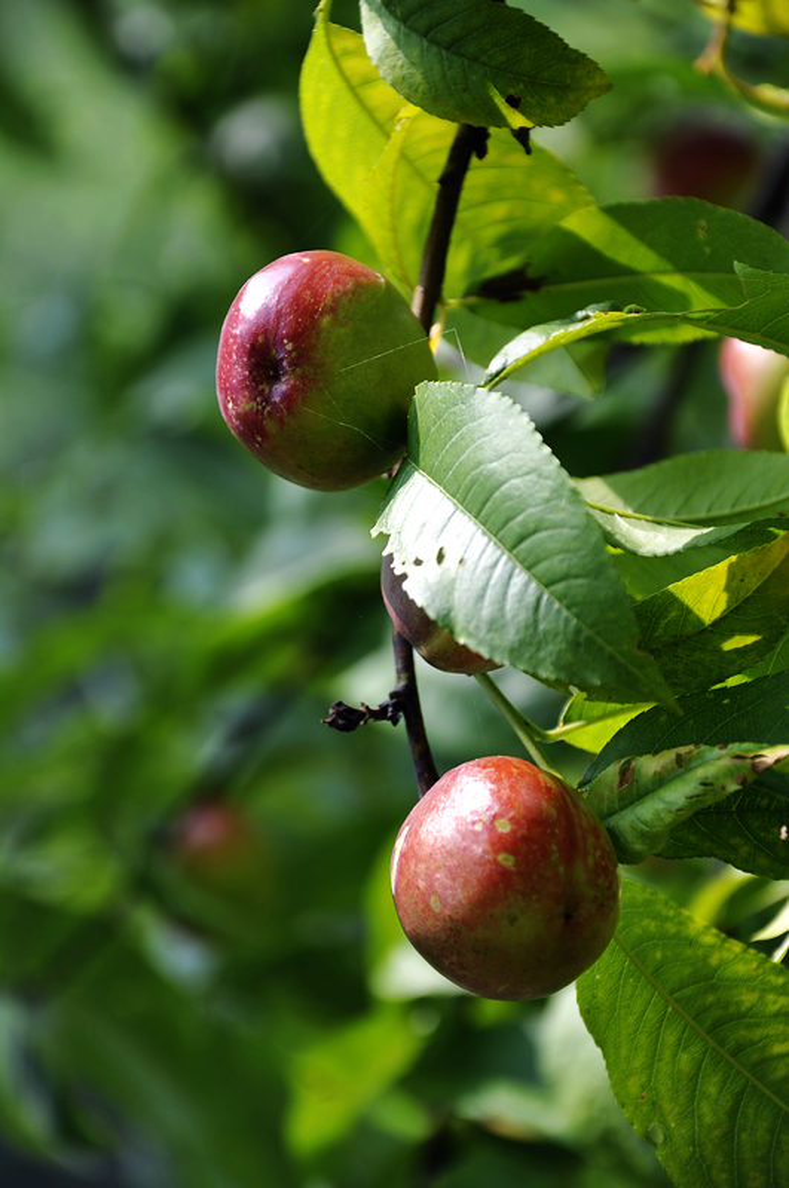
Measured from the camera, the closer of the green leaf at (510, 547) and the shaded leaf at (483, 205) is the green leaf.
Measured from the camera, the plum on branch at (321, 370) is 33.3 centimetres away.
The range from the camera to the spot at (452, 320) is 40.0 centimetres.
